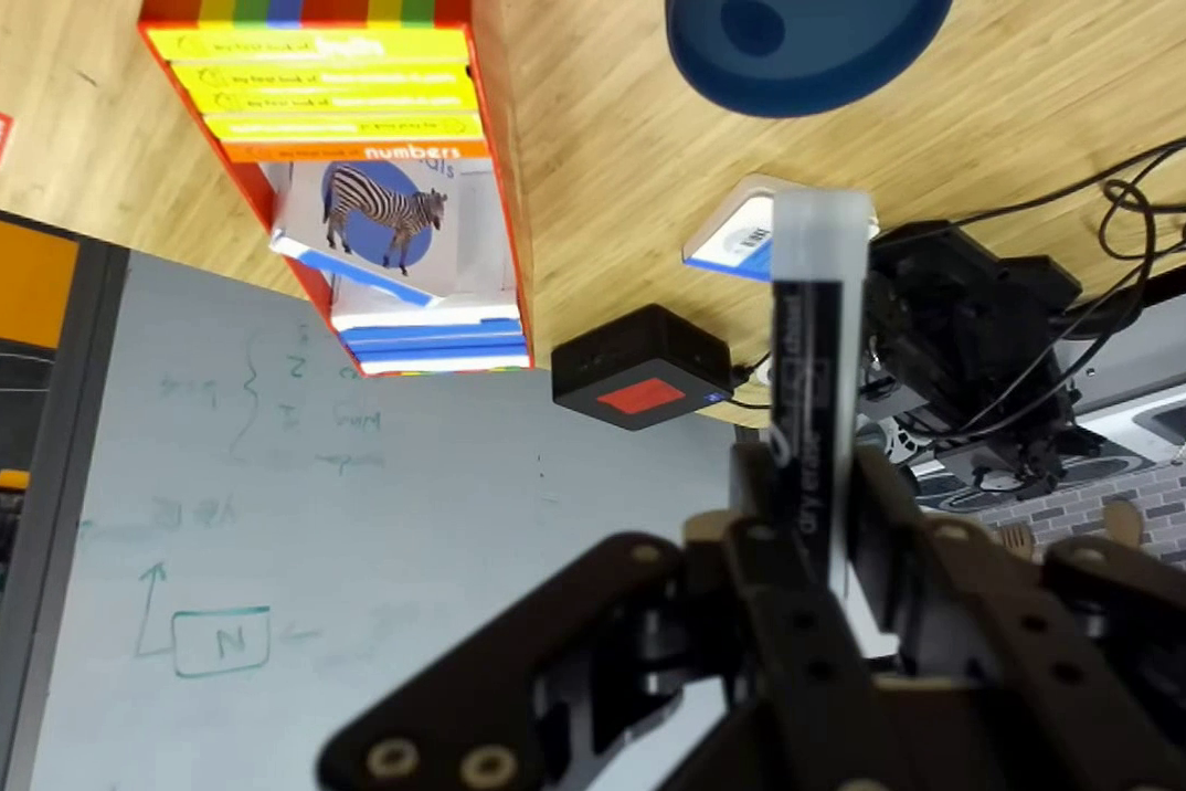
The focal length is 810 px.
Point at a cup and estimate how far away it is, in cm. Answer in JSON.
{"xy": [811, 83], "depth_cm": 28.5}
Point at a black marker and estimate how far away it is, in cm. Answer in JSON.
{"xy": [811, 343], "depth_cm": 15.0}
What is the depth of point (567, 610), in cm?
10.6
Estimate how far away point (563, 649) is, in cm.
9.8
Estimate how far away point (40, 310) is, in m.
1.22
